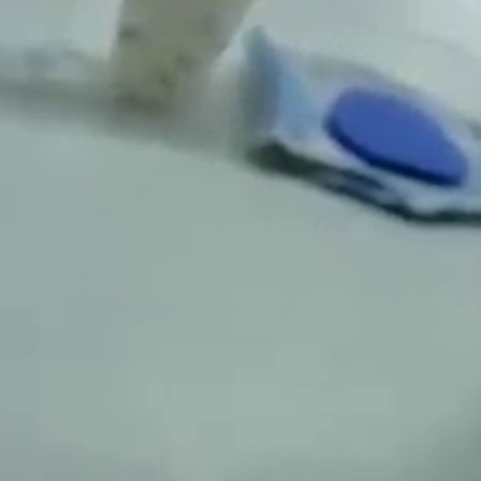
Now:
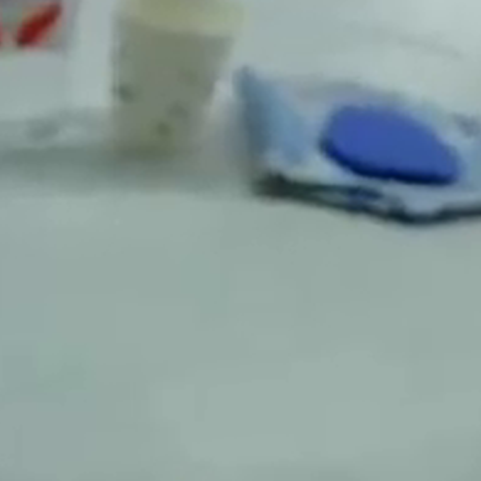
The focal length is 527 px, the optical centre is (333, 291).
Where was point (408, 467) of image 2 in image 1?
[381, 477]
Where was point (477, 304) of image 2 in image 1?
[470, 313]
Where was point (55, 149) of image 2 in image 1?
[48, 85]
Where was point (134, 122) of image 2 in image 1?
[137, 67]
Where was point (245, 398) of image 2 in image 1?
[213, 378]
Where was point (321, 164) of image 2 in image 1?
[326, 143]
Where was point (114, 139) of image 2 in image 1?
[114, 83]
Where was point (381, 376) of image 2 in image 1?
[363, 374]
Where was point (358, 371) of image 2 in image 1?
[340, 365]
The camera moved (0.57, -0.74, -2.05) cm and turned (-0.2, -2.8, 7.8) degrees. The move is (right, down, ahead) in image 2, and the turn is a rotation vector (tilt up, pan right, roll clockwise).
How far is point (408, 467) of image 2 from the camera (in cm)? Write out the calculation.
Match in image 1: (381, 477)
Lens distortion: too large to triangulate
Depth ~ 20.9 cm
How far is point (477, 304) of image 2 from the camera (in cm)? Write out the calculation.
Match in image 1: (470, 313)
Lens distortion: small
Without the rotation = (470, 313) rotated by (0.2, 2.8, -7.8) degrees = (499, 291)
Parallax in x = 499 - 477 = 22 px
Pixels from centre = 499 - 333 = 166 px
Depth = (focal length * move right - pixels from centre * move ahead) / parallax = (527 * 0.57 - 166 * (-2.05)) / 22 = (300.39 - (-340.3)) / 22 = 640.69 / 22 = 29.1 cm
